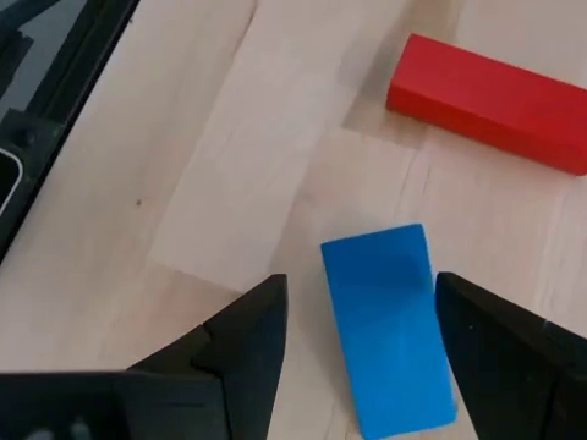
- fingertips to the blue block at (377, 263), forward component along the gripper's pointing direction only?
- 0.010 m
